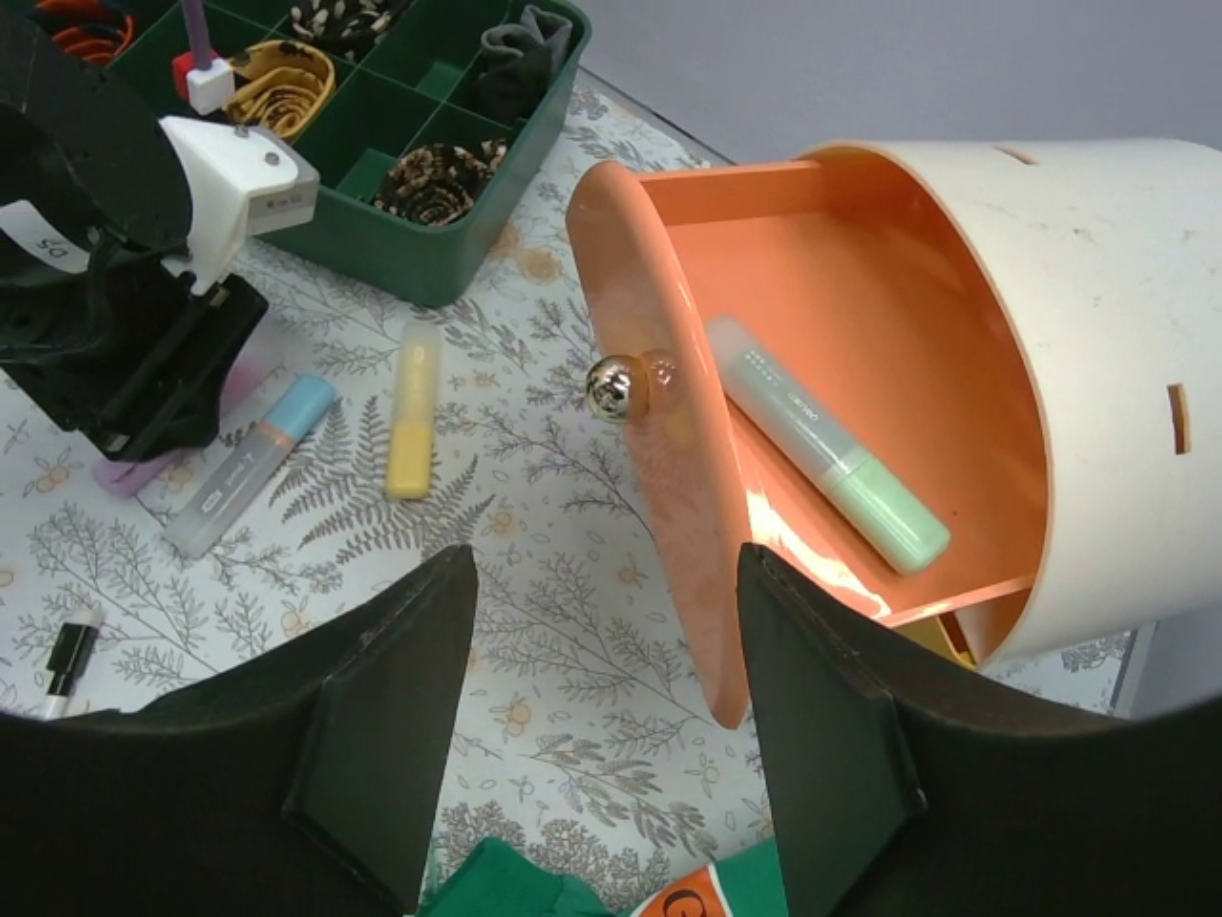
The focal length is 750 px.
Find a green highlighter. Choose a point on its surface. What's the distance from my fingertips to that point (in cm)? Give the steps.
Where the fingertips would meet: pixel (604, 563), depth ≈ 14.9 cm
Green highlighter: pixel (860, 486), depth ≈ 25.9 cm
Ahead = object depth − fingertip depth = 25.9 − 14.9 = 11.0 cm
Right of the fingertips ≈ 8.7 cm
Down from the fingertips ≈ -1.2 cm
Distance = √(ahead² + right² + down²) = √(11.0² + 8.7² + (-1.2)²) = 14.1 cm
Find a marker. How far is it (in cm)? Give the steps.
Location: (264, 447)
Opposite edges: (178, 550), (324, 381)
Apparent size = √((324 − 178)² + (550 − 381)²) = 223 px
True size ≈ 11.8 cm
Depth = focal length × true size ÷ apparent size = 750 × 11.8 ÷ 223 = 39.7 cm
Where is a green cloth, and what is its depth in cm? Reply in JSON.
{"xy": [499, 883], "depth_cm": 32.9}
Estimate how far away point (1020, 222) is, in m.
0.244
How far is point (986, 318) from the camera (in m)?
0.318
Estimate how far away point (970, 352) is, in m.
0.312
